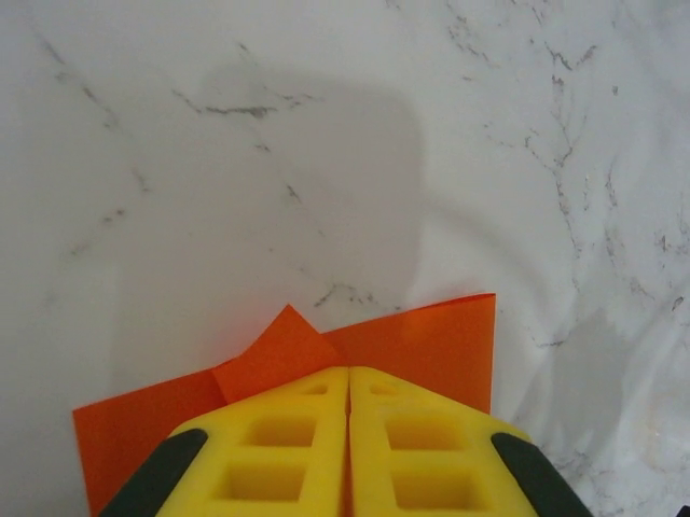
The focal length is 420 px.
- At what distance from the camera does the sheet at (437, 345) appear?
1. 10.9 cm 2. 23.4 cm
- 1
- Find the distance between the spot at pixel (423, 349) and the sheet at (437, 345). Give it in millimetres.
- 5 mm
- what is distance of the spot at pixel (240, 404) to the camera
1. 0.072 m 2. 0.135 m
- 1
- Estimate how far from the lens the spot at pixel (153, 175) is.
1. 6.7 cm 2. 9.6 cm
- 1
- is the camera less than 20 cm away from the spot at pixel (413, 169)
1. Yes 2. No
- 1
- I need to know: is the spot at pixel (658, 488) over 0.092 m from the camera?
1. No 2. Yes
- 2
